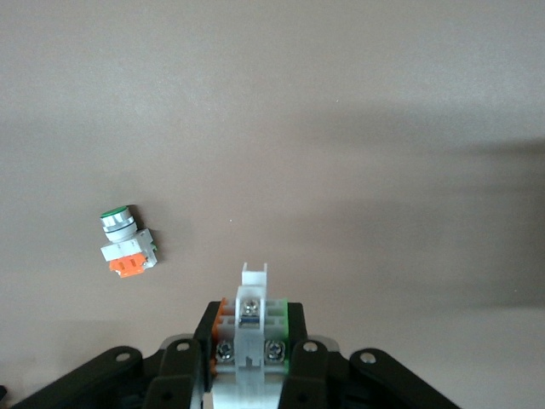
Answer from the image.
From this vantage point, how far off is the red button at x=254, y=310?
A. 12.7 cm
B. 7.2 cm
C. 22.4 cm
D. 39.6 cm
A. 12.7 cm
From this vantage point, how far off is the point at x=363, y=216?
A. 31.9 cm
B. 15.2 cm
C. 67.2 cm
A. 31.9 cm
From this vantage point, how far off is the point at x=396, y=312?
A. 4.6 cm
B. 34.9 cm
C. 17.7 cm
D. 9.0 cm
B. 34.9 cm
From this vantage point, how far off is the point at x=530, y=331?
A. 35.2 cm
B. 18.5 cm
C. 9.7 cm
A. 35.2 cm
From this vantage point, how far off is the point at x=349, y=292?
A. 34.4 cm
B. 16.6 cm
A. 34.4 cm
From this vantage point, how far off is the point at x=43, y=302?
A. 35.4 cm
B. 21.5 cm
A. 35.4 cm
